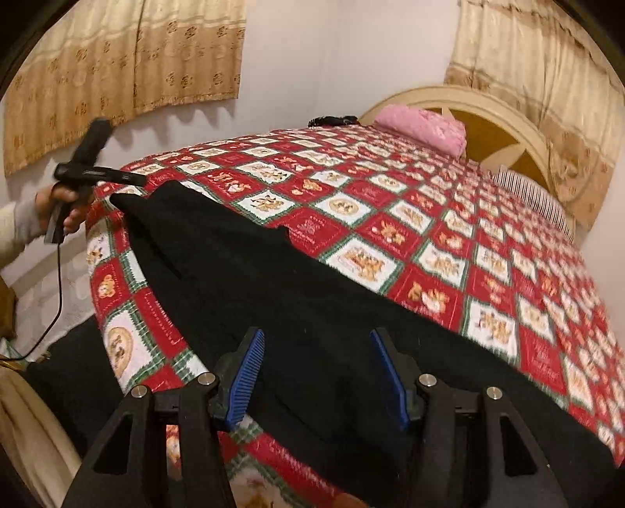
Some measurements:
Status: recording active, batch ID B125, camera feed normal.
### Calculate the distance from pixel (472, 113) to the spot at pixel (273, 281).
178.2 centimeters.

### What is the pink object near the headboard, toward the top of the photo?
A pillow

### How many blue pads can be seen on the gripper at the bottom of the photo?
There are two blue pads.

### Tell me the distance between the camera and the pink pillow at pixel (426, 125).
111.6 centimeters.

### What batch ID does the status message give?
The batch ID is B125.

### State how much farther from the camera the spot at pixel (273, 281) is than pixel (163, 360).
6.8 centimeters.

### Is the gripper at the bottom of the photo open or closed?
It is open

